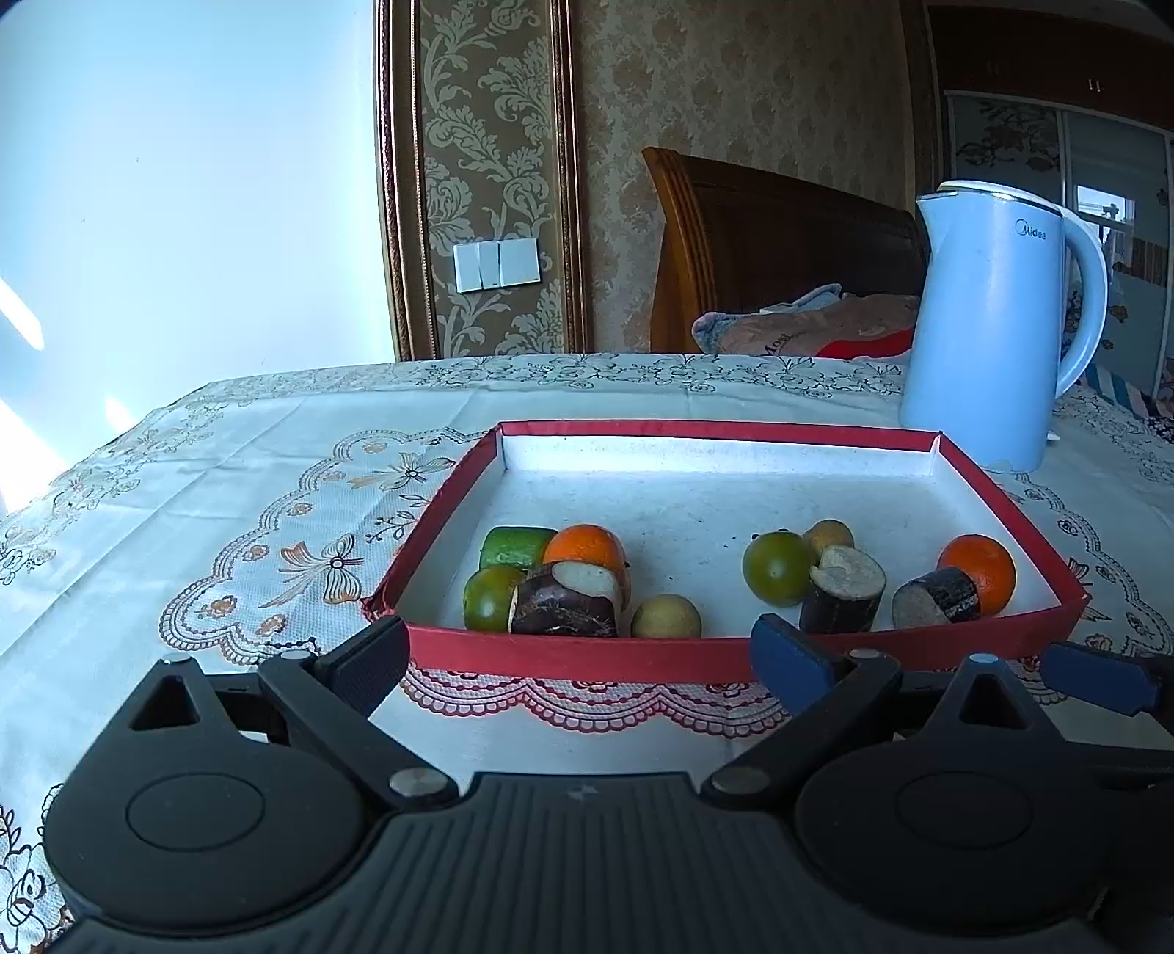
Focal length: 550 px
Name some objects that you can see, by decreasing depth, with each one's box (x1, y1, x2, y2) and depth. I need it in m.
- wooden headboard: [643, 147, 927, 353]; 1.241 m
- folded blanket: [693, 285, 919, 357]; 1.213 m
- white wall switch: [498, 238, 541, 286]; 0.976 m
- white wall switch: [478, 241, 502, 289]; 0.946 m
- white wall switch: [453, 243, 483, 292]; 0.912 m
- blue electric kettle: [900, 181, 1108, 471]; 0.340 m
- red and white tray: [363, 420, 1088, 685]; 0.327 m
- green cucumber piece: [479, 526, 556, 570]; 0.241 m
- green round fruit: [743, 530, 817, 607]; 0.228 m
- orange fruit: [542, 524, 630, 608]; 0.222 m
- green round fruit: [463, 564, 525, 633]; 0.214 m
- orange fruit: [937, 534, 1016, 616]; 0.203 m
- dark purple eggplant piece: [799, 545, 886, 634]; 0.194 m
- dark purple eggplant piece: [892, 567, 980, 629]; 0.186 m
- dark purple eggplant piece: [509, 561, 622, 637]; 0.184 m

